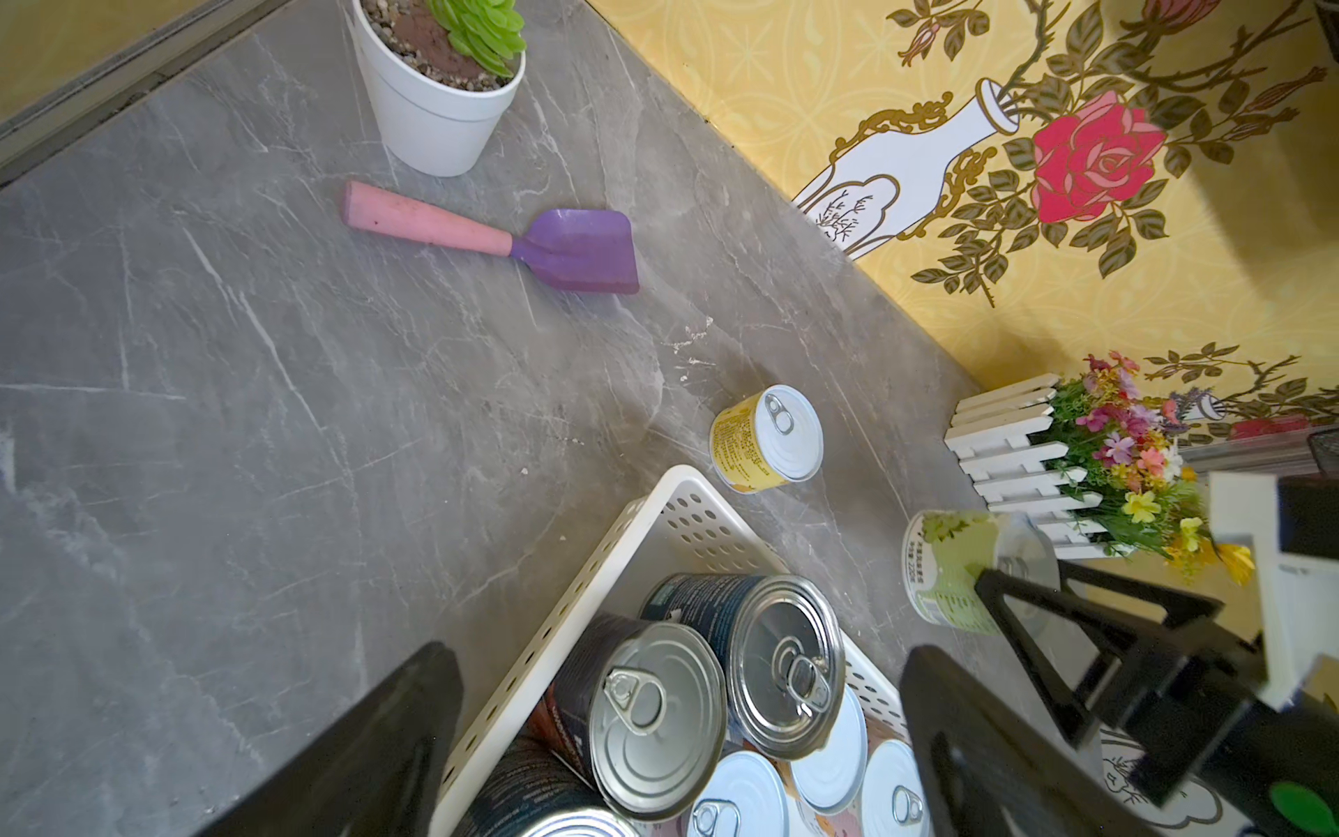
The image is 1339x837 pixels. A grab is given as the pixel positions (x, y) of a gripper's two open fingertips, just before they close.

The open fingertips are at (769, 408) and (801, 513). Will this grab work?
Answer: No

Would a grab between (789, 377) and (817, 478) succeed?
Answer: No

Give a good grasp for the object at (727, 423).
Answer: [[747, 389], [781, 495]]

